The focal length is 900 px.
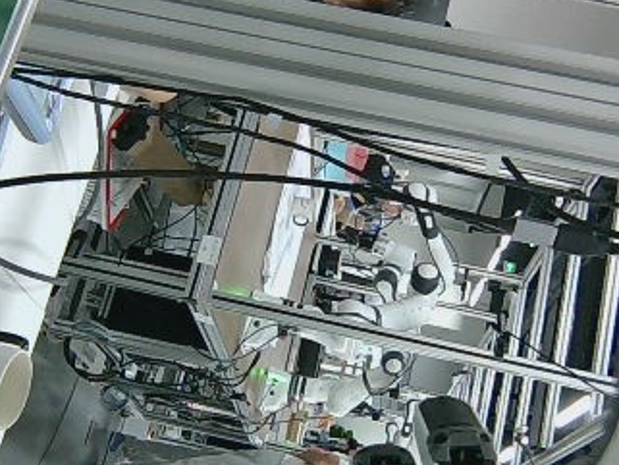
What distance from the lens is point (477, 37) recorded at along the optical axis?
1.682 feet

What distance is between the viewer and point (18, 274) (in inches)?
43.24

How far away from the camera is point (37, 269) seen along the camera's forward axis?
1153 mm

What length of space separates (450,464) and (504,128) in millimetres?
272

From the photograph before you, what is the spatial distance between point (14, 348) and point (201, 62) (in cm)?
50.9

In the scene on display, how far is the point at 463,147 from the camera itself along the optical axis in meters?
0.516

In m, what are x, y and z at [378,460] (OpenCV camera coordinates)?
(0.020, 0.066, 0.257)

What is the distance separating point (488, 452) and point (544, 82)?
27.8 centimetres

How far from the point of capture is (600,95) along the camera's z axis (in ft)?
1.625

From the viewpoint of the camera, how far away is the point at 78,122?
1183mm

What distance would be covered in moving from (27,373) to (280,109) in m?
0.551

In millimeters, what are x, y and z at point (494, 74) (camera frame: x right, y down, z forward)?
(102, -87, 503)

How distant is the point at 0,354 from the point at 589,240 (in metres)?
0.615

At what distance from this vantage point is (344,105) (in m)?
0.508

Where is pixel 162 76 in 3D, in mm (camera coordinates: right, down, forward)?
(-84, -89, 522)

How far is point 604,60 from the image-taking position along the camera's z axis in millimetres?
505

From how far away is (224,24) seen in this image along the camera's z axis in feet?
1.709
